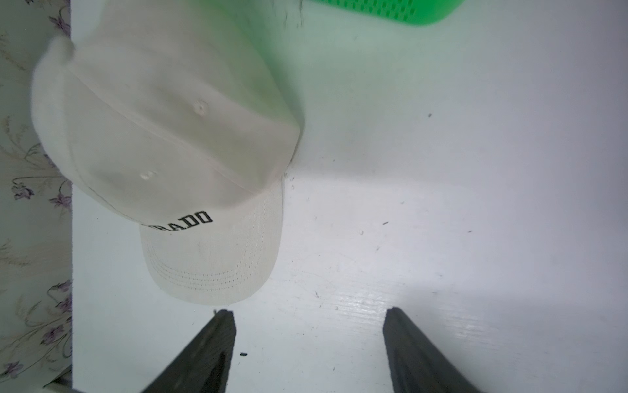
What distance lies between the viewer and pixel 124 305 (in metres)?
0.28

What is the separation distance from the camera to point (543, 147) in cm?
18.1

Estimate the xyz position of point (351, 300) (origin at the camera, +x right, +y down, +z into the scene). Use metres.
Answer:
(0.042, 0.100, 0.220)

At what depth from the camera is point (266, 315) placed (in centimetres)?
24.0

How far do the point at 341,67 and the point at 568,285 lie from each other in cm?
26.2

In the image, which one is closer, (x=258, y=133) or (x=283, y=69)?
(x=258, y=133)

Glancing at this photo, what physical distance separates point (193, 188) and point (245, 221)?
0.238ft

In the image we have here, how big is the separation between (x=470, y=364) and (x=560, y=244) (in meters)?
0.12

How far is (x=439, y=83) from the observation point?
0.20m

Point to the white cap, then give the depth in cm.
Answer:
(163, 119), 12.4 cm

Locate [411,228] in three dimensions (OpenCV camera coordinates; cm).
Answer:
(9.5, 3.0, 20.5)

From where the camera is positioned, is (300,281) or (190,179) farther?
(300,281)

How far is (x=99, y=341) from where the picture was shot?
29.1cm

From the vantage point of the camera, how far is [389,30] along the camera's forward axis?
0.660 feet

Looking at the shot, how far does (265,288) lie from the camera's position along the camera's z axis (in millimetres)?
239

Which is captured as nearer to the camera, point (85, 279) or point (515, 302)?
point (515, 302)

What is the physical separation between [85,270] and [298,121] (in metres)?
0.33

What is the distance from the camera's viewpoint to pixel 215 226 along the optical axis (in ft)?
0.73
